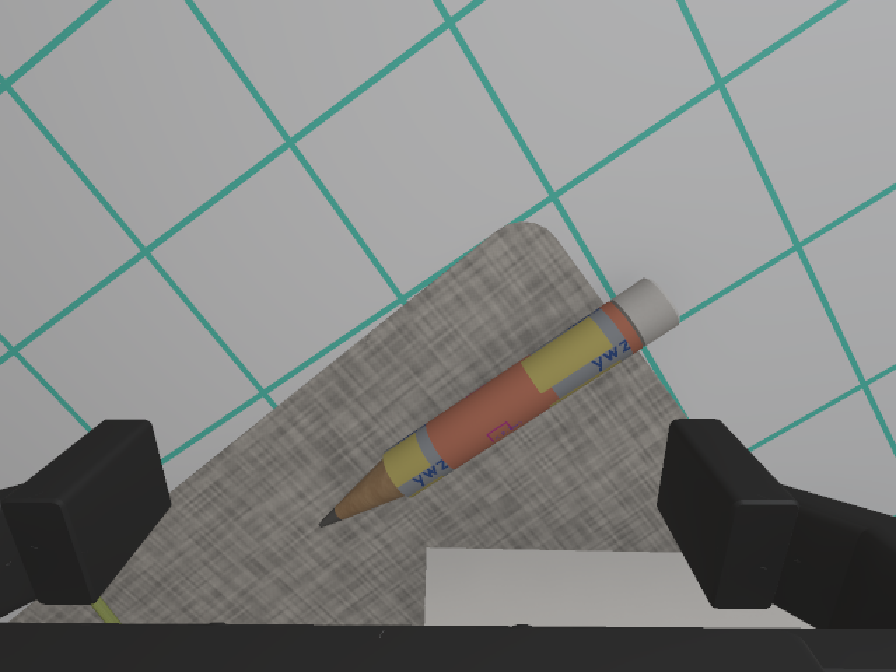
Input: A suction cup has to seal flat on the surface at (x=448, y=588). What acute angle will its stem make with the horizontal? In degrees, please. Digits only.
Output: 0
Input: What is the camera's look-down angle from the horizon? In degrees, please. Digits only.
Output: 74
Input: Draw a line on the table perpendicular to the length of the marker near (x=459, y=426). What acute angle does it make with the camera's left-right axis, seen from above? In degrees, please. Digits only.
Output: 59
